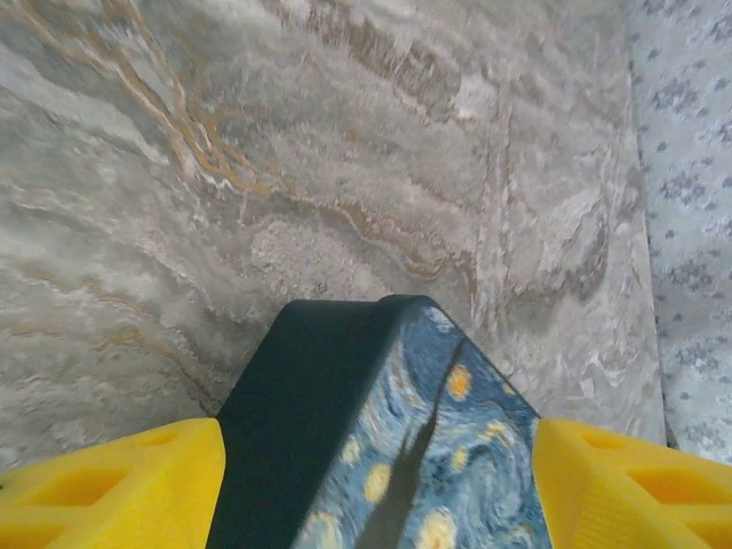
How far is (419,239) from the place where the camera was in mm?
264

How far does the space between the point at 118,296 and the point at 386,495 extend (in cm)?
11.2

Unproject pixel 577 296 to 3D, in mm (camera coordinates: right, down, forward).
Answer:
(190, 20, 414)

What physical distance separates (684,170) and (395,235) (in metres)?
0.518

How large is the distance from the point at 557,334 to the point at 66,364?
356 mm

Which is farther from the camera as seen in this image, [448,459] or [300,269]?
[300,269]

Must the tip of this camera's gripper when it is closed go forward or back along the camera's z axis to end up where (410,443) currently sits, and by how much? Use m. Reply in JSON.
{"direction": "forward", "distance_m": 0.052}

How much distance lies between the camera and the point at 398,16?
0.257 meters

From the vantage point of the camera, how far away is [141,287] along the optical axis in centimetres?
16.0

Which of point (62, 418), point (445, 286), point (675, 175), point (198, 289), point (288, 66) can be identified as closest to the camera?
point (62, 418)

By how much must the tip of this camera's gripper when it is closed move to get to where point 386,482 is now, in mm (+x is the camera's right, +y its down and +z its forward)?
(3, 28, 44)

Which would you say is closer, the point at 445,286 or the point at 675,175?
the point at 445,286

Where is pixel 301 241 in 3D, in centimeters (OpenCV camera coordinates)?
(-3.2, -1.5, 20.8)

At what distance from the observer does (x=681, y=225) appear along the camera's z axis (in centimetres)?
58.7

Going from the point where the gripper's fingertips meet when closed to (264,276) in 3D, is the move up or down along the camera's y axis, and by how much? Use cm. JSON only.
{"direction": "up", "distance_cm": 3.5}

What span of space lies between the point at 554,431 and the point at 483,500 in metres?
0.106

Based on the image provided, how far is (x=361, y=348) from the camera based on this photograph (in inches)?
5.66

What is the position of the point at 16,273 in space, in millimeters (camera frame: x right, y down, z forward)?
(-109, 0, 136)

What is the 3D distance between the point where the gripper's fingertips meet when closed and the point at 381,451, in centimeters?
4.7

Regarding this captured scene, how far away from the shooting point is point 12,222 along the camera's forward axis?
0.444ft

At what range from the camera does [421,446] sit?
0.149 meters

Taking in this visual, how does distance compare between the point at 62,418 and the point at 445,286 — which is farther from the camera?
the point at 445,286

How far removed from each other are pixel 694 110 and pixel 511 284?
1.388 feet

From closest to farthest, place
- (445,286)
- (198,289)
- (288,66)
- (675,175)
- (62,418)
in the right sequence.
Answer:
(62,418), (198,289), (288,66), (445,286), (675,175)

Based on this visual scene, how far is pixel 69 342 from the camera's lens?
145 millimetres

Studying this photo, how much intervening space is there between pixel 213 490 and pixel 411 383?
0.072 m

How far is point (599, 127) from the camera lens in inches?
18.27
